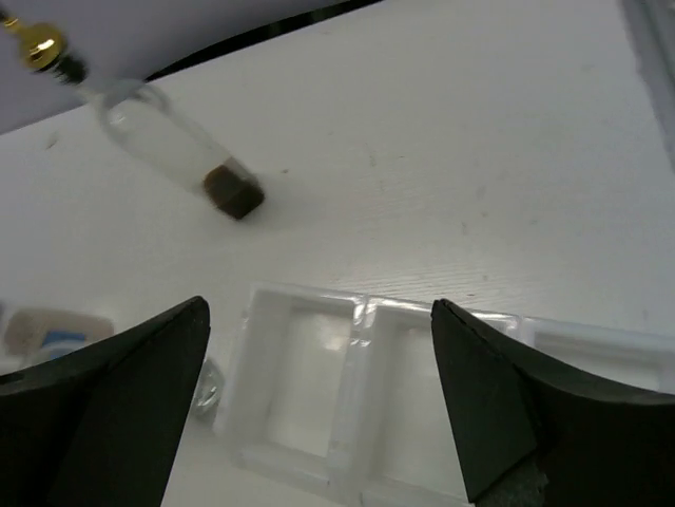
How far into the scene is the tray @ [359, 318], counting from the camera? Tell me briefly.
=> The tray @ [359, 318] lies at roughly 0.352 meters from the camera.
Now determine: the surface at [129, 423] or the surface at [654, 382], which is farther from the camera? Answer in a sentence.
=> Given the surface at [129, 423] and the surface at [654, 382], the farther one from the lens is the surface at [654, 382].
The surface at [334, 106] vs the surface at [459, 340], which is nearer the lens? Answer in a sentence.
=> Depth-wise, of the surface at [334, 106] and the surface at [459, 340], the nearer is the surface at [459, 340].
